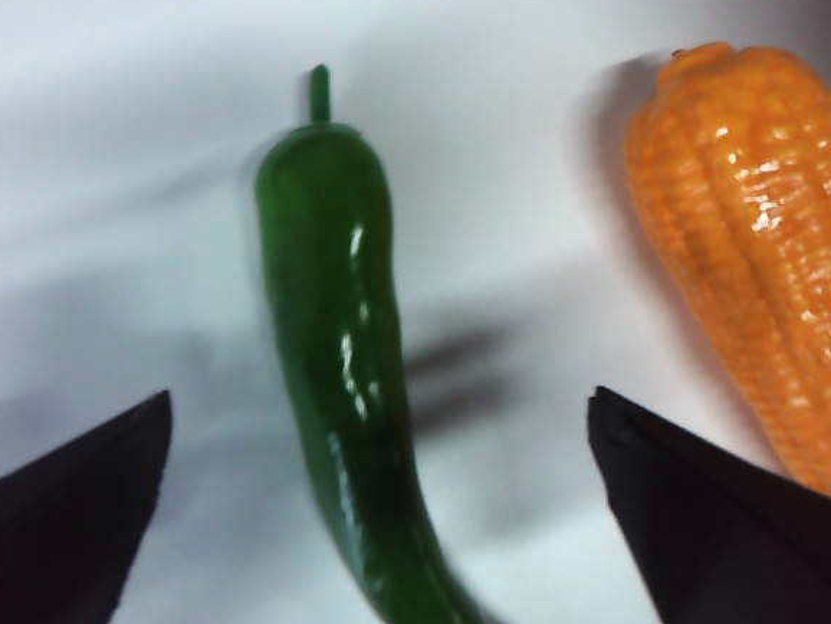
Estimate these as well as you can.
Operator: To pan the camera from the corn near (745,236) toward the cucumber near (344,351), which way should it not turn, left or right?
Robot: right
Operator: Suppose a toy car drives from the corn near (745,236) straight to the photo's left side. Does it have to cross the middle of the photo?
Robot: yes
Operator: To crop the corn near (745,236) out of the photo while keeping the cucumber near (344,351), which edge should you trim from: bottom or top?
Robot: top
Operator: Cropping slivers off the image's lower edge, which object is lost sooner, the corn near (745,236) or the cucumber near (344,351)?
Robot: the cucumber
